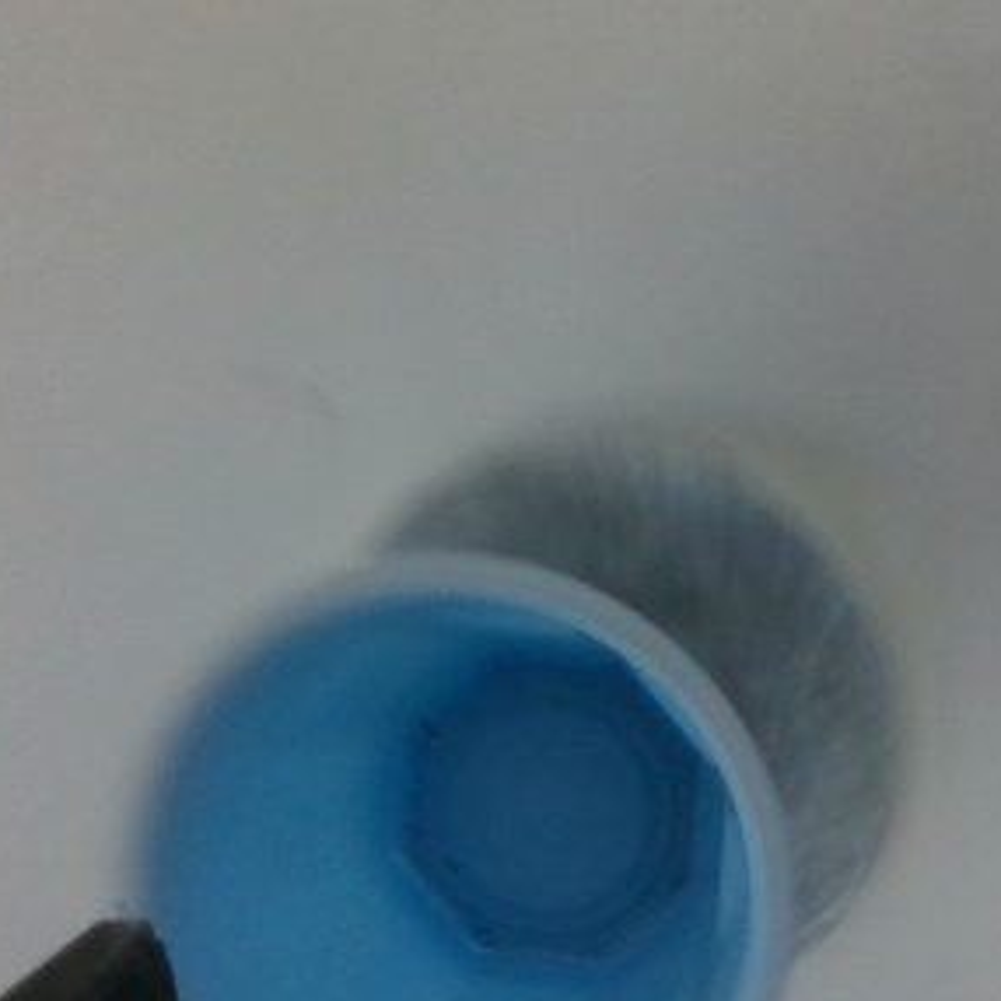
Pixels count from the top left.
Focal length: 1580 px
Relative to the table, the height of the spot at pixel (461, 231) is 0 cm.
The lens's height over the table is 24 cm.
